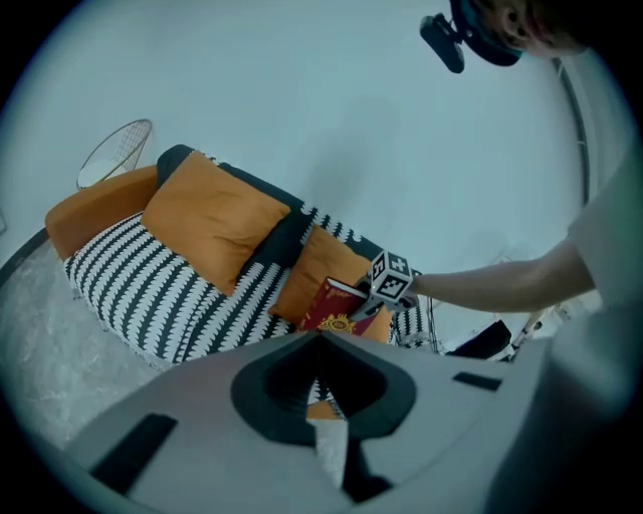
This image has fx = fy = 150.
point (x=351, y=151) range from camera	0.52 m
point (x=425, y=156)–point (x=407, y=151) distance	0.09 m
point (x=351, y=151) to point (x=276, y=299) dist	0.63 m
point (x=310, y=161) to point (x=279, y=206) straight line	0.24 m
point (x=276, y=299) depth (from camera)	0.50 m
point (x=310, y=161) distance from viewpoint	0.55 m
